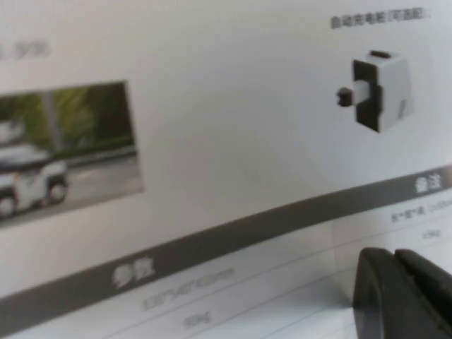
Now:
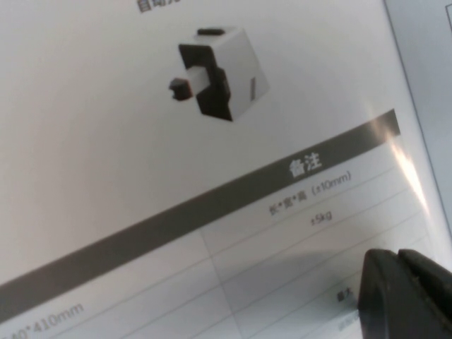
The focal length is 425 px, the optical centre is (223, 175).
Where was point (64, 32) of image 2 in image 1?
out of view
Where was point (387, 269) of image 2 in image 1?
on the gripper
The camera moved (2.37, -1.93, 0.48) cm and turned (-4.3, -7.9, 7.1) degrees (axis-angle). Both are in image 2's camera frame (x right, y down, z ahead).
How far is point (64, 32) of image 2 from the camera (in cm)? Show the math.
Same point in image 1: out of view, so can't triangulate
Depth: about 9.5 cm
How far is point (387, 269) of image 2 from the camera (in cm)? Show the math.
Same point in image 1: it moves with the camera, so can't triangulate
Depth: about 9.8 cm
